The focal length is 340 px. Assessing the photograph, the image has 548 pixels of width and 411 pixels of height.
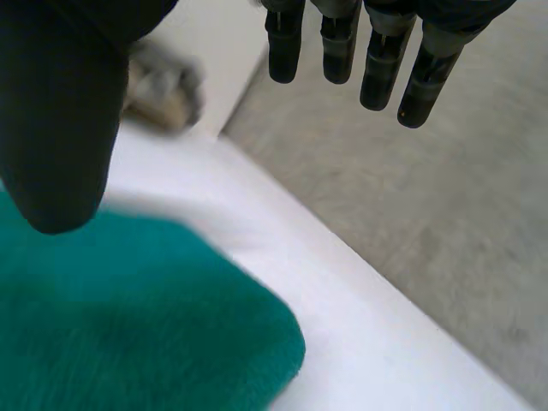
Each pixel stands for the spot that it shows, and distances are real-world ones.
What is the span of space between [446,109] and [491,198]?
0.179 meters

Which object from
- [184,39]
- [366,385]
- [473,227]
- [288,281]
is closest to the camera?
[366,385]

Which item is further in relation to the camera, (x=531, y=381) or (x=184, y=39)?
(x=184, y=39)

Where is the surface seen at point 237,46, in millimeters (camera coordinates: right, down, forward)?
(-83, -390, 839)

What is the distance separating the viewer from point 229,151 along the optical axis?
81.6 centimetres

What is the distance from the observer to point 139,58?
0.552 m

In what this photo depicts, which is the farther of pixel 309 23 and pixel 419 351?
pixel 309 23

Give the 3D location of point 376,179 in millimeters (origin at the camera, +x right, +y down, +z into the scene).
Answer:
(212, -47, 679)

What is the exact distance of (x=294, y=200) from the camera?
0.761 metres

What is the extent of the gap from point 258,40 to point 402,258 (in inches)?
24.74

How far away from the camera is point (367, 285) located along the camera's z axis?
550 mm

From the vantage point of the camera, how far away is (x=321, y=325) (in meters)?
0.359

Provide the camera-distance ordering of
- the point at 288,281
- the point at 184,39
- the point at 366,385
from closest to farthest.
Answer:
the point at 366,385
the point at 288,281
the point at 184,39

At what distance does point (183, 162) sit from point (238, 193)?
10.4cm

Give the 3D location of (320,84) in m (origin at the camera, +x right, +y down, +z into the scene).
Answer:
(0.115, -0.274, 0.781)

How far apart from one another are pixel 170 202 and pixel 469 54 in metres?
0.577

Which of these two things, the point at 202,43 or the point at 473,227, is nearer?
the point at 473,227

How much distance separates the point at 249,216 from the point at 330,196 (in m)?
0.279

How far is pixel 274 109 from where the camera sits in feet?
2.813

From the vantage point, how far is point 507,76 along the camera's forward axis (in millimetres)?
559

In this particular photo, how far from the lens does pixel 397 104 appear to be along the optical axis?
66.5 centimetres

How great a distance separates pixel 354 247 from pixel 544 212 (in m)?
0.314

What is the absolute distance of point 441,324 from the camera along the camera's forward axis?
0.580 meters
